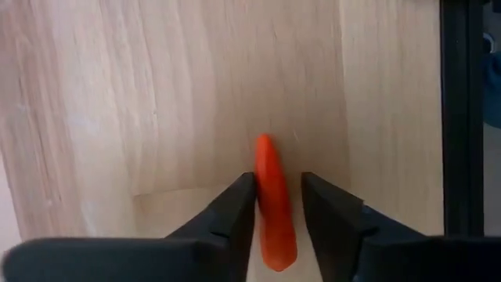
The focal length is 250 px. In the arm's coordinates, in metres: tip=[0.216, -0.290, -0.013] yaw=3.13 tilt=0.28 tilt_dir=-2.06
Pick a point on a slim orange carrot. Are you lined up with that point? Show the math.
Slim orange carrot: at (273, 207)
Spot straight below the gripper: (276, 187)
Offset right in the picture ≈ -0.005 m
Offset up in the picture ≈ -0.004 m
Picture right, in the arm's axes = (cos(yaw), sin(yaw)) = (cos(3.13), sin(3.13)) = (-1.000, 0.012)
Picture up, in the arm's axes = (-sin(yaw), cos(yaw)) = (-0.012, -1.000)
Move = offset right × picture right + offset up × picture up = -0.005 × (-1.000, 0.012) + (-0.004) × (-0.012, -1.000) = (0.005, 0.004) m
New position = tip + move = (0.216, -0.290) + (0.005, 0.004) = (0.221, -0.286) m
Length of the move = √(0.005² + 0.004²) = 0.006 m
Lined up (within 0.02 m)? 0.006 < 0.02, so yes
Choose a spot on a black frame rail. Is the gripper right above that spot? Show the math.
Black frame rail: at (462, 117)
Spot straight below the gripper: (276, 187)
Offset right in the picture ≈ 0.078 m
Offset up in the picture ≈ 0.030 m
Picture right, in the arm's axes = (cos(yaw), sin(yaw)) = (cos(3.13), sin(3.13)) = (-1.000, 0.012)
Picture up, in the arm's axes = (-sin(yaw), cos(yaw)) = (-0.012, -1.000)
Move = offset right × picture right + offset up × picture up = 0.078 × (-1.000, 0.012) + 0.030 × (-0.012, -1.000) = (-0.078, -0.029) m
New position = tip + move = (0.216, -0.290) + (-0.078, -0.029) = (0.138, -0.319) m
Length of the move = √((-0.078)² + (-0.029)²) = 0.083 m
Lined up (within 0.02 m)? 0.083 ≥ 0.02, so no
